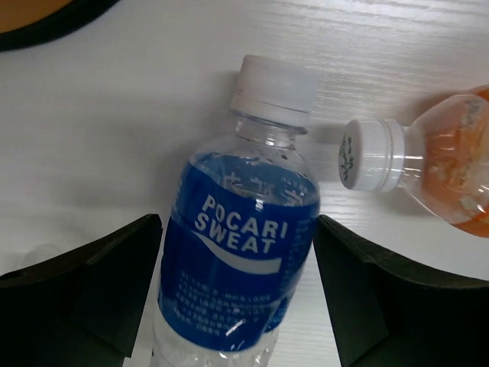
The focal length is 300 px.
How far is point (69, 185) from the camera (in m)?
0.16
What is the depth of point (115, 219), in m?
0.17
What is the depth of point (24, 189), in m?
0.16
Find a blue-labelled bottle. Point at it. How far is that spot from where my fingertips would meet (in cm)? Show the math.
Where the fingertips would meet: at (234, 220), depth ~ 14.9 cm
Blue-labelled bottle: at (244, 276), depth ~ 10.8 cm
Forward = object depth - fingertip depth = 10.8 - 14.9 = -4.1 cm
Right of the fingertips ~ 0.5 cm
Down from the fingertips ~ 1.6 cm
Total distance = sqrt(forward**2 + right**2 + down**2) = sqrt((-4.1)**2 + 0.5**2 + 1.6**2) = 4.4 cm
